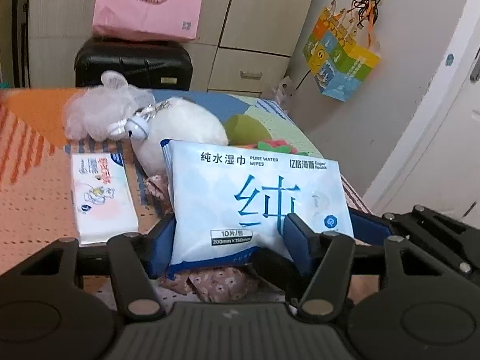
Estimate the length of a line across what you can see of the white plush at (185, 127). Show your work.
Real size ≈ 6.8 cm
Edge pixels: (134, 151), (213, 114)
Size in the image = √((213 - 134)² + (151 - 114)²) = 87 px
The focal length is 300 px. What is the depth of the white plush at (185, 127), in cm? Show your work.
Distance from the camera = focal length · real size / size in the image = 300 · 6.8 / 87 = 23.4 cm
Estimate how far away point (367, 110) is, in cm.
82.9
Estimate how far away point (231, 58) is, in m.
1.12
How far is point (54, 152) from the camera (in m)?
0.23
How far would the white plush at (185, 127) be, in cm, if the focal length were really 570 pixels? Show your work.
Distance from the camera = focal length · real size / size in the image = 570 · 6.8 / 87 = 44.6 cm
